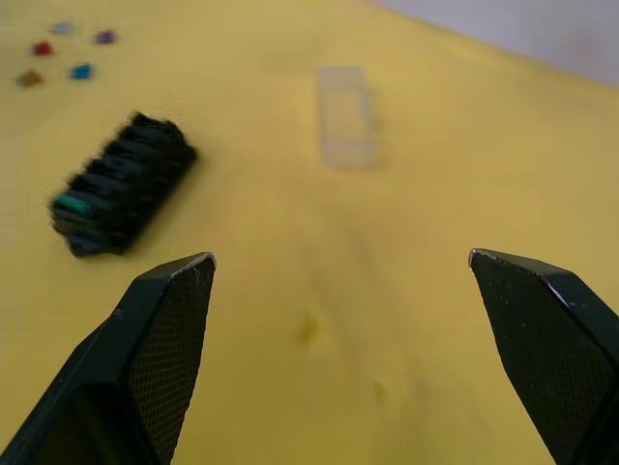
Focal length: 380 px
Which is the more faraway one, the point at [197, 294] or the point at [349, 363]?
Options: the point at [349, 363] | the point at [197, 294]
the point at [349, 363]
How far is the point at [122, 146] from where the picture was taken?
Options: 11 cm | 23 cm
23 cm
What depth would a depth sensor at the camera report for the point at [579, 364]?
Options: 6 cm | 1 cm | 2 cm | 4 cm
6 cm
